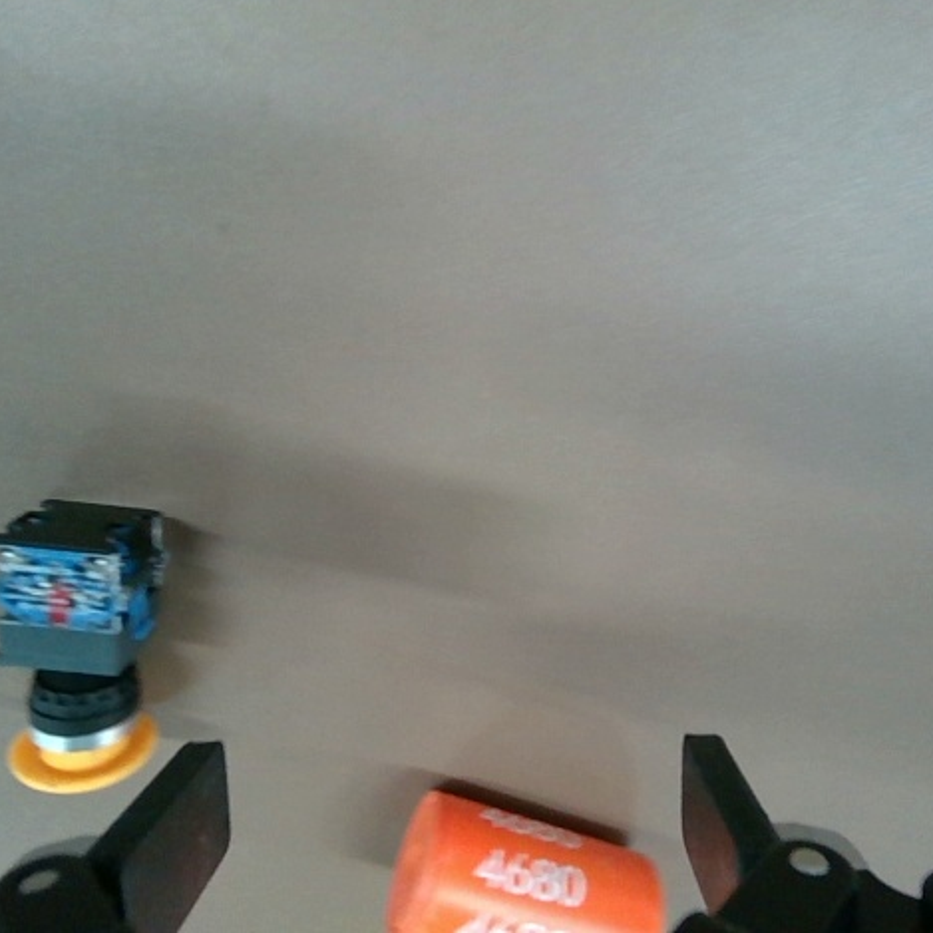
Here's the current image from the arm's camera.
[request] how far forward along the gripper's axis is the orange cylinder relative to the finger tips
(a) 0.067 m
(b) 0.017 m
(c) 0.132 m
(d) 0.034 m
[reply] (a)
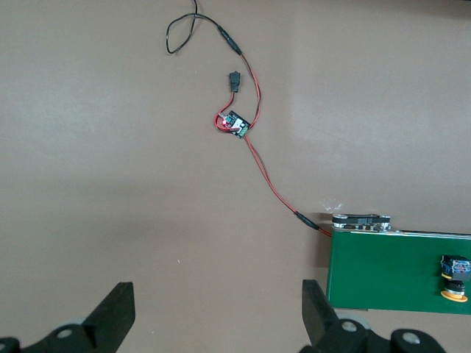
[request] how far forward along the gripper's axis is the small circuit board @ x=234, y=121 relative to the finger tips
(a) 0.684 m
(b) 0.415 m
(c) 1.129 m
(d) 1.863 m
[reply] (b)
